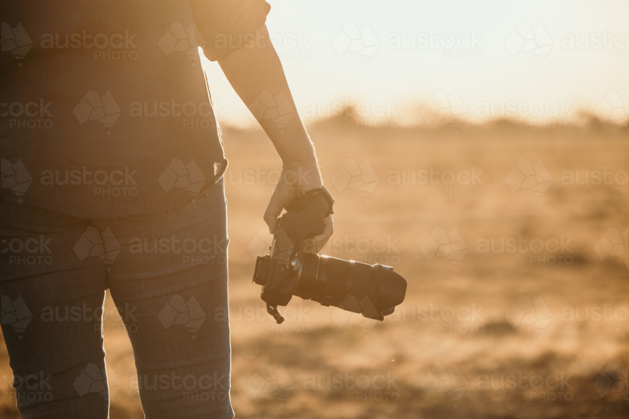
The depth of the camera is 143 centimetres.
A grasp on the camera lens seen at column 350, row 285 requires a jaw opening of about 9 centimetres.
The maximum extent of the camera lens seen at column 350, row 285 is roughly 19 centimetres.
